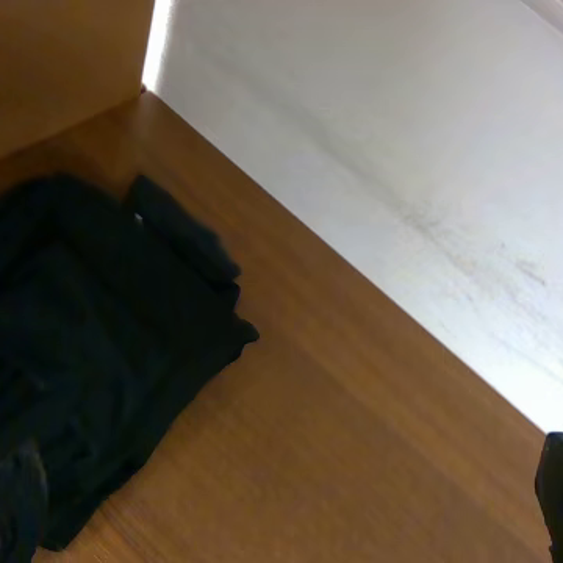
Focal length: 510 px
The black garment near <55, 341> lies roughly 15.0 inches from the fingertips.
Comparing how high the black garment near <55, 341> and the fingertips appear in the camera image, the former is higher.
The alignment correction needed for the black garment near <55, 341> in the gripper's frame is 7.8 inches left and 6.2 inches down.
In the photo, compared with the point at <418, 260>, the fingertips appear lower.
